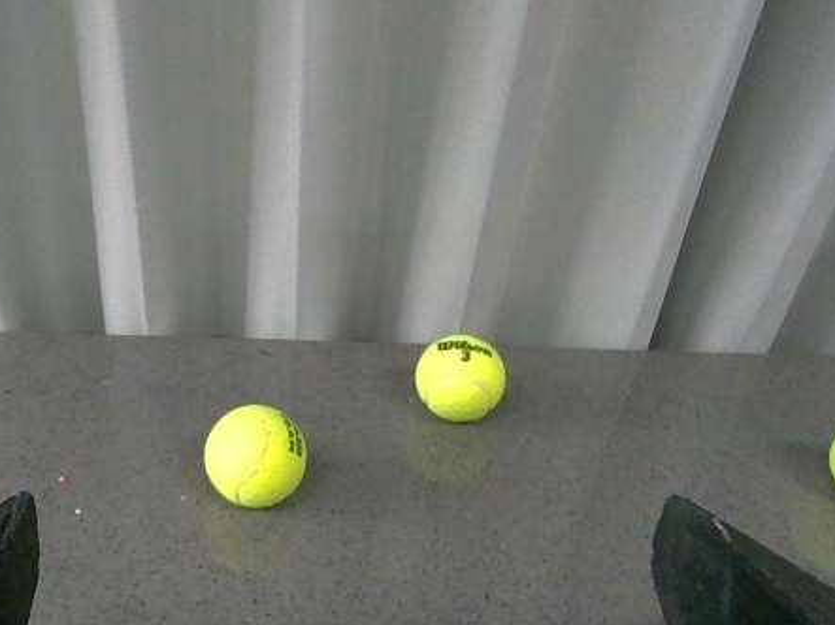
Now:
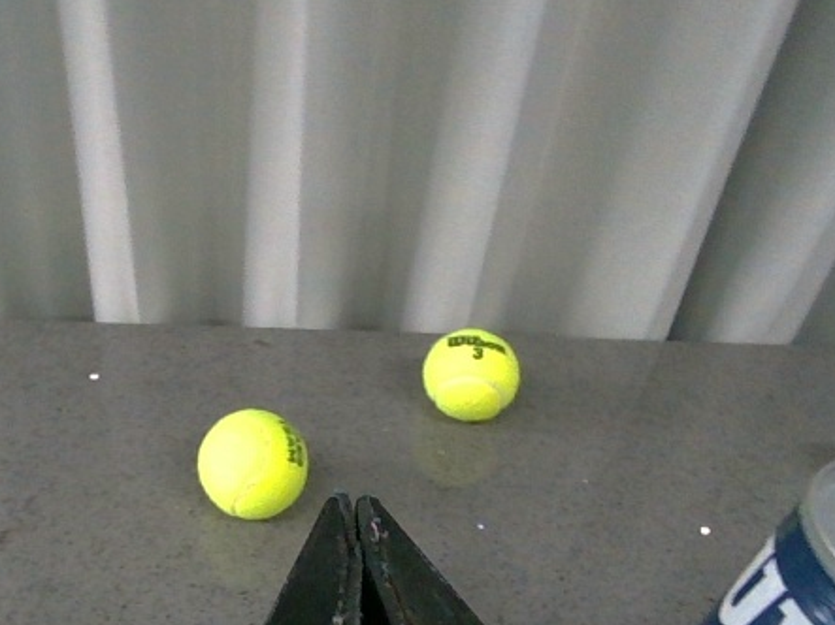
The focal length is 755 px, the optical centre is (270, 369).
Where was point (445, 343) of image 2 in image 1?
[435, 348]
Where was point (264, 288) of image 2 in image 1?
[266, 302]
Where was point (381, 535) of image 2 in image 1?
on the gripper
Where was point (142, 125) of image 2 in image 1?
[151, 147]
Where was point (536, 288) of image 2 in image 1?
[522, 301]
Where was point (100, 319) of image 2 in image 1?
[111, 331]
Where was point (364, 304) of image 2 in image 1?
[360, 316]
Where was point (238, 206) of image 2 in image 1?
[241, 223]
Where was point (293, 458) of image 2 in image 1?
[292, 448]
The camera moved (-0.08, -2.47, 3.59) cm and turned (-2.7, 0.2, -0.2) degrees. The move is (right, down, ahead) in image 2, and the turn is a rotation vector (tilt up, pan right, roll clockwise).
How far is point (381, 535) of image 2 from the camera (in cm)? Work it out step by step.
Same point in image 1: it moves with the camera, so can't triangulate
Estimated depth ≈ 9.0 cm
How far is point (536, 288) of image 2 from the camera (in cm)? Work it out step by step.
Same point in image 1: (522, 301)
Lens distortion: small
With the camera's turn undone = (522, 301) rotated by (2.7, -0.2, 0.2) degrees = (521, 266)
Shift in y = 266 - 288 = -22 px
Pixels from centre = 266 - 369 = -103 px
Depth = (focal length · move down - pixels from centre · move ahead) / shift = (755 · (-2.47) - (-103) · 3.59) / (-22) = (-1864.85 - (-369.77)) / (-22) = -1495.08 / (-22) = 68.0 cm
